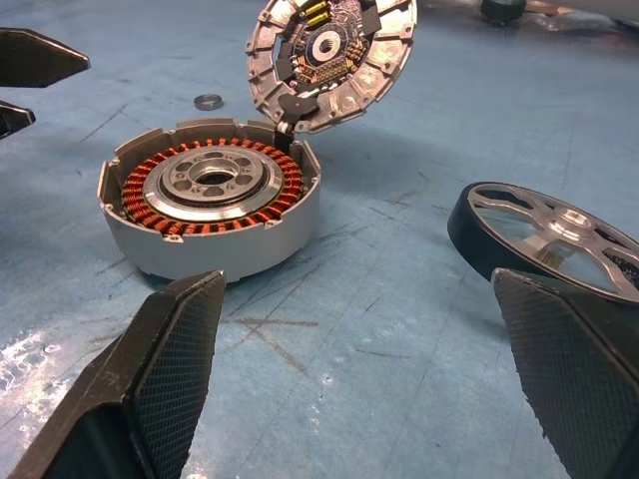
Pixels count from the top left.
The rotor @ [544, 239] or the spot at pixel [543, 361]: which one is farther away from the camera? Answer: The rotor @ [544, 239]
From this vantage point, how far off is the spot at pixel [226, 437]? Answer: ~0.123 meters
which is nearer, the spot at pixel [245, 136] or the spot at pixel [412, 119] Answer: The spot at pixel [245, 136]
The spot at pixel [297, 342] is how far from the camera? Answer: ~0.148 meters
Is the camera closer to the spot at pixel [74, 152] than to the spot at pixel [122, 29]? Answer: Yes
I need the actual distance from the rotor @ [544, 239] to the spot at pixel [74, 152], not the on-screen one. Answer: ~0.260 meters
